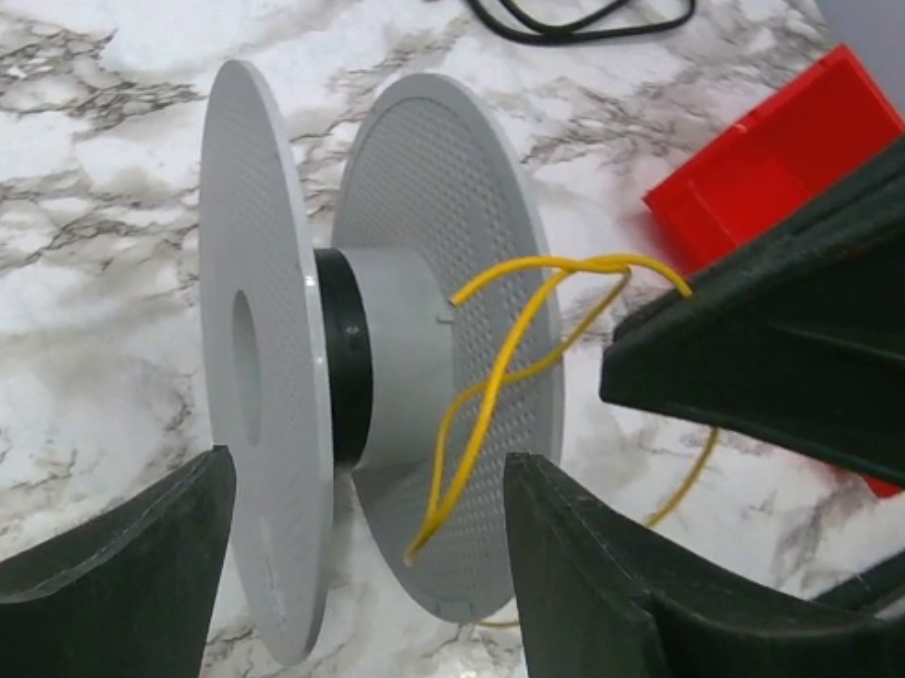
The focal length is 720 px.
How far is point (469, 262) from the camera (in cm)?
21.8
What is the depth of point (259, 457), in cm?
22.2
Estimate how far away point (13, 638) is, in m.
0.065
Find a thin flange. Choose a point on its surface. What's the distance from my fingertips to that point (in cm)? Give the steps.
Where the fingertips would meet: at (373, 473), depth ≈ 14.9 cm
Thin flange: at (259, 273), depth ≈ 19.8 cm
Forward = object depth − fingertip depth = 19.8 − 14.9 = 4.9 cm
Right of the fingertips ≈ -3.4 cm
Down from the fingertips ≈ -4.9 cm
Distance = √(forward² + right² + down²) = √(4.9² + (-3.4)² + (-4.9)²) = 7.7 cm
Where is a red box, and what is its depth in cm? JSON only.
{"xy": [828, 121], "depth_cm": 50.1}
